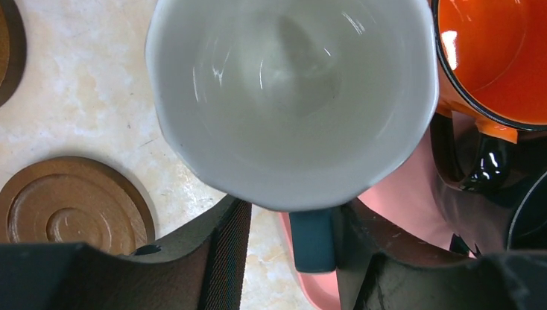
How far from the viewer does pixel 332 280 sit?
0.226 meters

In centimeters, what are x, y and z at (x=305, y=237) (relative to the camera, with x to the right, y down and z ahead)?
(1.2, 3.0, 11.6)

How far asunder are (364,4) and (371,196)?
14.7cm

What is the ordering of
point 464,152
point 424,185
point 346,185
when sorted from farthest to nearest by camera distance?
1. point 424,185
2. point 464,152
3. point 346,185

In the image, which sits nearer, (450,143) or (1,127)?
(450,143)

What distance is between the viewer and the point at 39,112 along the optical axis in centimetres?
22.3

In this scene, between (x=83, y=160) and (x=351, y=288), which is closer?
(x=351, y=288)

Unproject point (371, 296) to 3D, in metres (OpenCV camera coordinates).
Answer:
(0.023, 0.033, 0.073)

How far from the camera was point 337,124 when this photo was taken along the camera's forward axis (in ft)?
0.329

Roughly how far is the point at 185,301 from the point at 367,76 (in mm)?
76

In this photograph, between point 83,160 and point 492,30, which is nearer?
point 492,30

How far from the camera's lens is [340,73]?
0.101 metres

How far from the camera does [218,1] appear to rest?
8.9cm

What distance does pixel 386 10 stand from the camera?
0.278 feet

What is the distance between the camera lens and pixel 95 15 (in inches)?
8.07

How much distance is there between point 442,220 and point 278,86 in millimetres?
166

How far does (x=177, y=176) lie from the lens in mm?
223

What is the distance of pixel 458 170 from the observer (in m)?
0.148

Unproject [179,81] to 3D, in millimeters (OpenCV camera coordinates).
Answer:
(-26, -20, 89)

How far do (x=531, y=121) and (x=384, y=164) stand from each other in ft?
0.225

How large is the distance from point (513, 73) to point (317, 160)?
0.471 feet

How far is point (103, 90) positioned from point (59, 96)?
0.101 ft

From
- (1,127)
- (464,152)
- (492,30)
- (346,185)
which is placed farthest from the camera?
(1,127)
